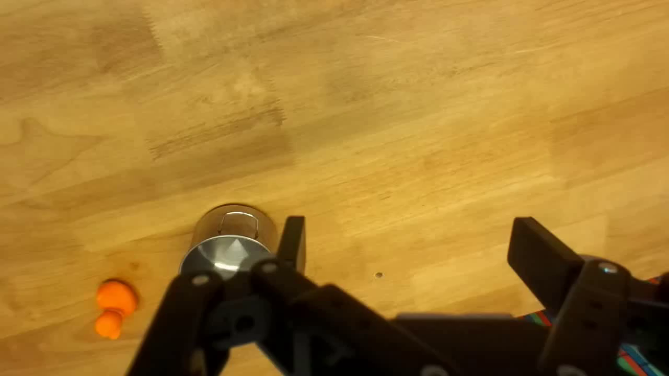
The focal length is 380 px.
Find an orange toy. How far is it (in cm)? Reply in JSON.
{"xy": [117, 298], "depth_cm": 41.6}
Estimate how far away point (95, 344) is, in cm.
47.2
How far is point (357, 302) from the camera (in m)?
0.092
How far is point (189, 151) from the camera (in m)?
0.376
